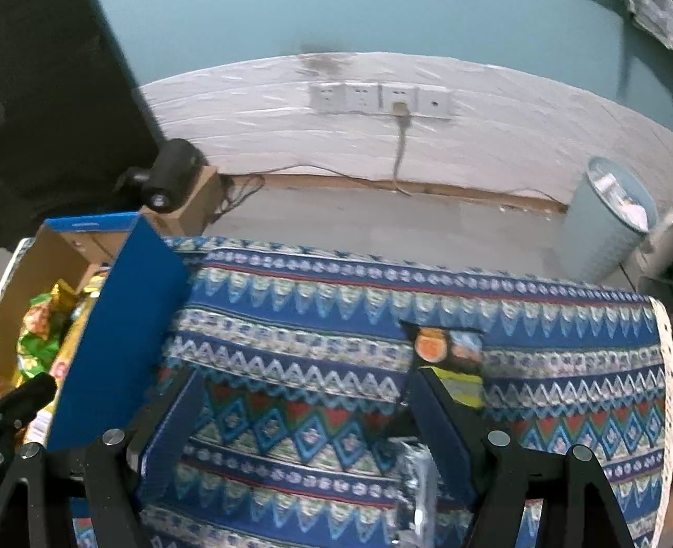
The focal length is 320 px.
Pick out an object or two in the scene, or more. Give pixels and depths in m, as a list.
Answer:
- blue patterned tablecloth [300, 328]: 0.313 m

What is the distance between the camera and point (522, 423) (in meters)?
0.25

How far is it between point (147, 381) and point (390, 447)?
252mm

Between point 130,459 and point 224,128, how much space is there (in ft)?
3.10

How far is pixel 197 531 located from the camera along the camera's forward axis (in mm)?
200

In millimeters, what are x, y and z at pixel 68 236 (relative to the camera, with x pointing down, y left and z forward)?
(-59, 374, 334)

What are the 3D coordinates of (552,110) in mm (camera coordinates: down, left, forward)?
(-401, -534, 578)

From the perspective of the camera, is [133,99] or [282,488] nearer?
[282,488]

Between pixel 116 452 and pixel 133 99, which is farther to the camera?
pixel 133 99

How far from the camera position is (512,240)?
80.8cm

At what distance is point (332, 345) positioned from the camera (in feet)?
1.00

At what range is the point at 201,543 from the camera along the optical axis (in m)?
0.19

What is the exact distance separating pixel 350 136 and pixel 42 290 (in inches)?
30.48

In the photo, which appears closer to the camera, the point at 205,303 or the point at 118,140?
the point at 205,303

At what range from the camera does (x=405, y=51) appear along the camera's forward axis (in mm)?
575

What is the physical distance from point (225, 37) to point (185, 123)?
32.6cm

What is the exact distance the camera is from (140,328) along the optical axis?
27.1 cm

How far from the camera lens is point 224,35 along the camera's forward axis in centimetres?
57.8
